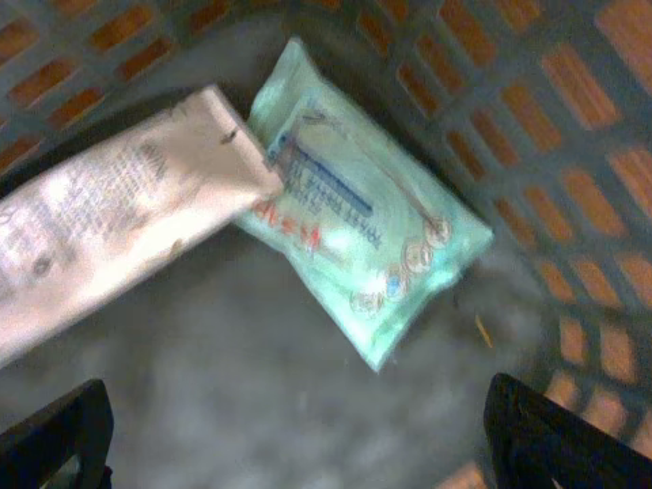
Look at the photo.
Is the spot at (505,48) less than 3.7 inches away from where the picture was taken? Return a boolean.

False

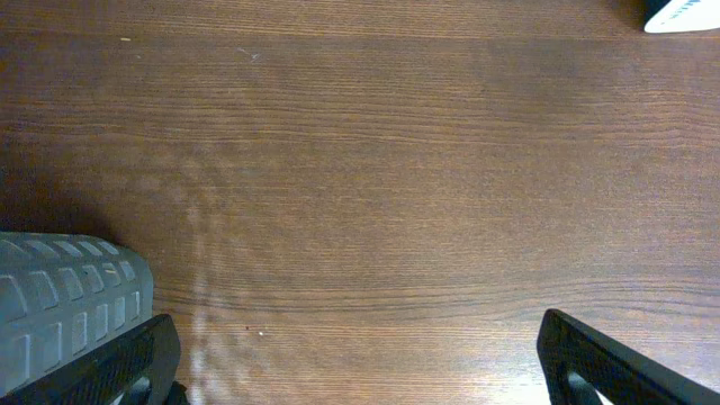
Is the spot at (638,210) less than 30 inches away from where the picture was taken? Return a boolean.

True

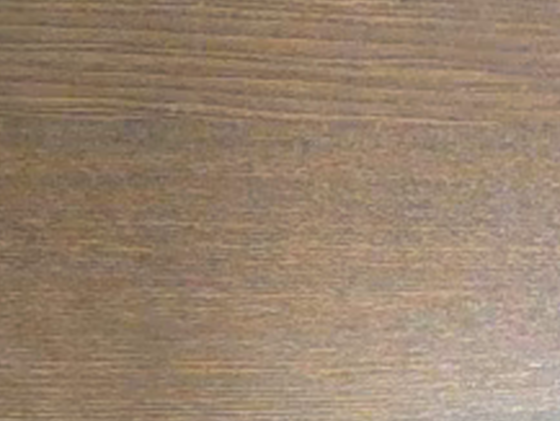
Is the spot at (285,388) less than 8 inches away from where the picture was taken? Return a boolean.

False

